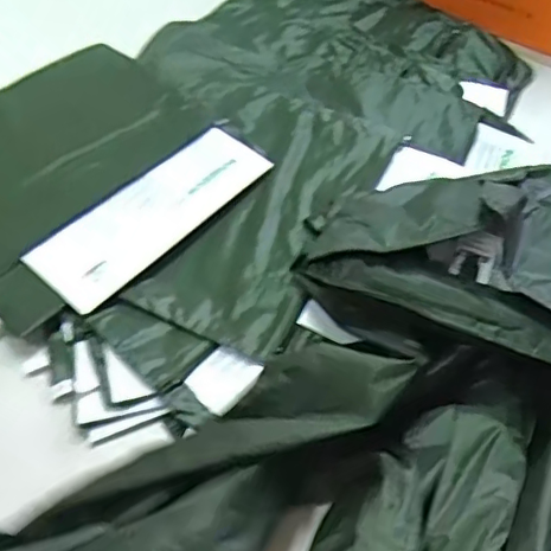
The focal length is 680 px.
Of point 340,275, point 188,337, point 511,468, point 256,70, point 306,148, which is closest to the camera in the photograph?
point 511,468

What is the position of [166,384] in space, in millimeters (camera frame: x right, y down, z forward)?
(-81, 81, 534)

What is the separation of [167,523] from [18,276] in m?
0.268

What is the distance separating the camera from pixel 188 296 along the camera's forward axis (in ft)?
1.881

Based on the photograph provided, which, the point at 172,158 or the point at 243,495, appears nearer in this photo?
the point at 243,495

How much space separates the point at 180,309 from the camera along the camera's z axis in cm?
56.8

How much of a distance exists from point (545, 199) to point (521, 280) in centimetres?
9.1

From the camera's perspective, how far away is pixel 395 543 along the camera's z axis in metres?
0.392

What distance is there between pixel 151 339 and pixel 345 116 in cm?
28.9

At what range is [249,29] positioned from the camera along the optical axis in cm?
77.3

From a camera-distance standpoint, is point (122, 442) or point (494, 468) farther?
point (122, 442)

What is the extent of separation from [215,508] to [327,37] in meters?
0.547

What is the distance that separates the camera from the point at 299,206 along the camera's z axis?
616 millimetres

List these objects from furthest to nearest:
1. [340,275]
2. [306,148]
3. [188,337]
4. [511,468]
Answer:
[306,148], [188,337], [340,275], [511,468]

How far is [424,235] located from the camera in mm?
463

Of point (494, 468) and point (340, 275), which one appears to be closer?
point (494, 468)

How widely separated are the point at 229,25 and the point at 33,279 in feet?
1.249

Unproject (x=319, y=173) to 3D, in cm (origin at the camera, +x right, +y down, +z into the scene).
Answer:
(4.1, -9.6, 62.7)

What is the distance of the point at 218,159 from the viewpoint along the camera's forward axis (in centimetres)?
64.8

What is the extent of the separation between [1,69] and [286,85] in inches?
12.46

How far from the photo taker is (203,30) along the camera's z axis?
765 mm

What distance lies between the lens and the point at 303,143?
2.109 ft

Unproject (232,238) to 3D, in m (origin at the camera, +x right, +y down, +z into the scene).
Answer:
(-0.036, -0.033, 0.594)
